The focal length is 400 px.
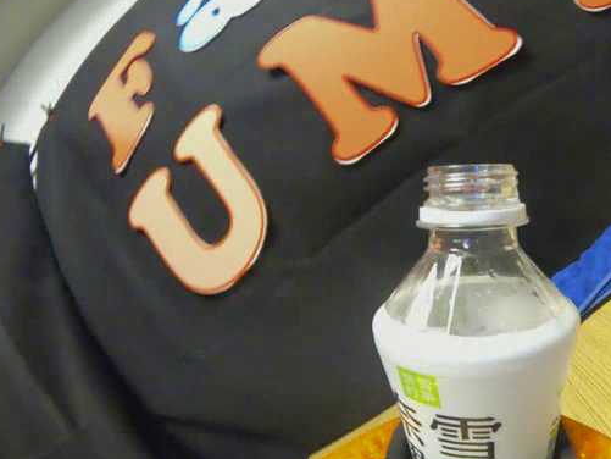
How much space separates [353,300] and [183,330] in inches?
13.89

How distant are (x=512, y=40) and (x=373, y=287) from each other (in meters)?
0.477

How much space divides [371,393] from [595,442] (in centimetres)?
57.7

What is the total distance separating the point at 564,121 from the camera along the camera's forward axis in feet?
1.460

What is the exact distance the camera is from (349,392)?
0.613 metres

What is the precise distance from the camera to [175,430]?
726 mm

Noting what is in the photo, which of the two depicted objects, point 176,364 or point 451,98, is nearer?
point 451,98

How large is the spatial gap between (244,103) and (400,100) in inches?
10.52

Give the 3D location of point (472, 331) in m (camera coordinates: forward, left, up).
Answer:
(0.075, -0.035, -0.025)

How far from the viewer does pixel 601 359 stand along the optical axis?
0.266 metres

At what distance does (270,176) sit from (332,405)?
0.449m

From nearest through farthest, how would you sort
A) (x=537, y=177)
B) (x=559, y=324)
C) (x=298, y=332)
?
(x=559, y=324)
(x=537, y=177)
(x=298, y=332)

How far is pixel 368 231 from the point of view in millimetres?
562

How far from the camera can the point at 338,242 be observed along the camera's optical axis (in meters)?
0.579

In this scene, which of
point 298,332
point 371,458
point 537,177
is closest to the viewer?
point 371,458

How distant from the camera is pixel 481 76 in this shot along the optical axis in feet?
1.563

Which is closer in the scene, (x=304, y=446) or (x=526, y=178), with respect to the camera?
(x=526, y=178)

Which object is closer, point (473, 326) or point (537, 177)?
point (473, 326)

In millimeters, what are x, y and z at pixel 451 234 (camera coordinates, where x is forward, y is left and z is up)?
(88, -35, -1)

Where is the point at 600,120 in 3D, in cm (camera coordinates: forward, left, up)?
(42.5, -41.1, 19.9)

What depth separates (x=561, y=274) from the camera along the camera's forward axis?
1.519 ft

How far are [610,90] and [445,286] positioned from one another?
1.904 ft

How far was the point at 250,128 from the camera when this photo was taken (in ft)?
2.039
